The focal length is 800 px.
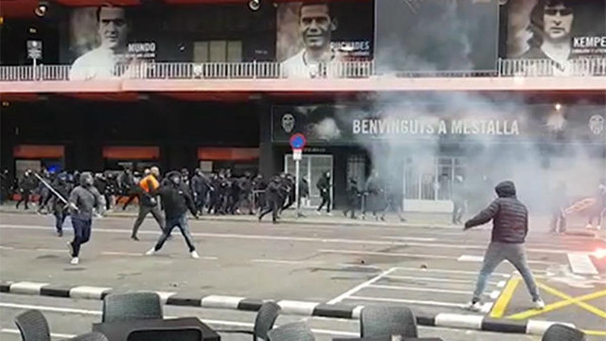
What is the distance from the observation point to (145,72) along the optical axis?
102ft

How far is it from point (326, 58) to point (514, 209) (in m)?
21.0

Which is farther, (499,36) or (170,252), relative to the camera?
(499,36)

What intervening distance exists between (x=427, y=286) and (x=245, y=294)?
112 inches

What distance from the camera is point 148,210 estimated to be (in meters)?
17.5

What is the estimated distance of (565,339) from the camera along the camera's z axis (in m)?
4.93

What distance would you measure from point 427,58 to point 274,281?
512 inches

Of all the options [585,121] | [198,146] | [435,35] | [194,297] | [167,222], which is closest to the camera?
[194,297]

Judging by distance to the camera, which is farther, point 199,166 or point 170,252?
point 199,166

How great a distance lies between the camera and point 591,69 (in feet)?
86.9

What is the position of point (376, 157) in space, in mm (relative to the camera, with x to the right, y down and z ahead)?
(2661, -454, 28859)

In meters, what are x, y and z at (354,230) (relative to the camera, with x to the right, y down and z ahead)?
(1.44, 1.67, 22.25)

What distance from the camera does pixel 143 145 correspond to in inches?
1323

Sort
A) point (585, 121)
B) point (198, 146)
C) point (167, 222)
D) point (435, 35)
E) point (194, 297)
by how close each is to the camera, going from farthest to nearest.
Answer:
point (198, 146) > point (585, 121) > point (435, 35) > point (167, 222) > point (194, 297)

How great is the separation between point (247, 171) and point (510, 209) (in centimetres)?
2312

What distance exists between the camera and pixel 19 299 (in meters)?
10.7

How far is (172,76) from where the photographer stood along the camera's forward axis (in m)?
30.6

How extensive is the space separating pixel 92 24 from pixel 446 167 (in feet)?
51.8

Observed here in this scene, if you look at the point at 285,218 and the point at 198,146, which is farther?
the point at 198,146

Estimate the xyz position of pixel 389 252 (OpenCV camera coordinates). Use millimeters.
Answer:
(1757, 1680, 16375)

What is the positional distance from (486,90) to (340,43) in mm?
6793

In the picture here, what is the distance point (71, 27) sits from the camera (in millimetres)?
33531

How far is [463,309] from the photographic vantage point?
10.0 meters
